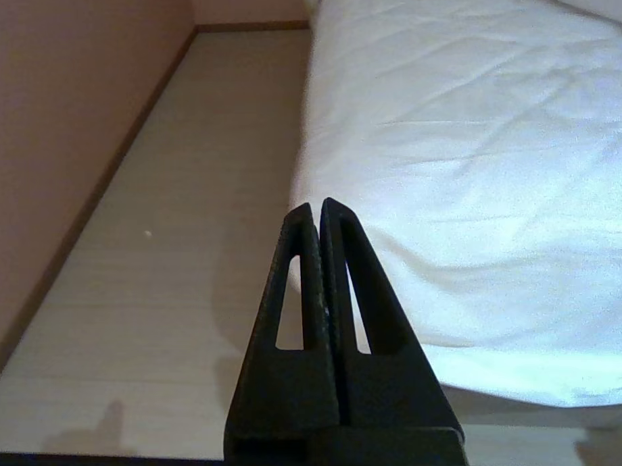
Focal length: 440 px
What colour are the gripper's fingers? Black
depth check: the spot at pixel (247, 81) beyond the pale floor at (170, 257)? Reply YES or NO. YES
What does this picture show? A gripper points out over a pale floor beside a bed-like surface covered in white fabric, with a wall along the left.
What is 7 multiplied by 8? 56
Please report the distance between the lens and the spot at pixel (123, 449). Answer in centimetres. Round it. About 80 cm
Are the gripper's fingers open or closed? The gripper's fingers are closed, with their tips together.
